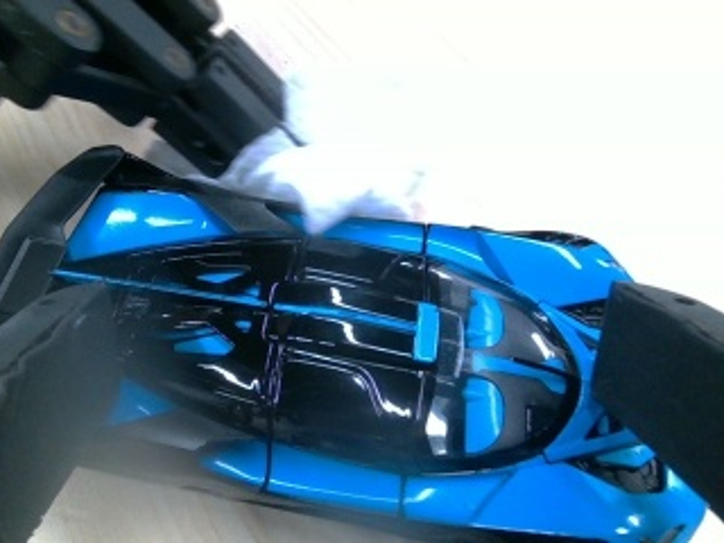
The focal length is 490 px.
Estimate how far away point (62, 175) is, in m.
0.113
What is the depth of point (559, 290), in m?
0.106
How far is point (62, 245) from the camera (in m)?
0.107
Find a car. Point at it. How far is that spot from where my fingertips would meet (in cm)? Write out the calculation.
Where the fingertips would meet: at (348, 299), depth ≈ 11.2 cm
Car: at (358, 358), depth ≈ 8.8 cm
Ahead = object depth - fingertip depth = 8.8 - 11.2 = -2.4 cm
Right of the fingertips ≈ 0.0 cm
Down from the fingertips ≈ 0.9 cm
Total distance = sqrt(ahead^2 + right^2 + down^2) = sqrt((-2.4)^2 + 0.0^2 + 0.9^2) = 2.6 cm
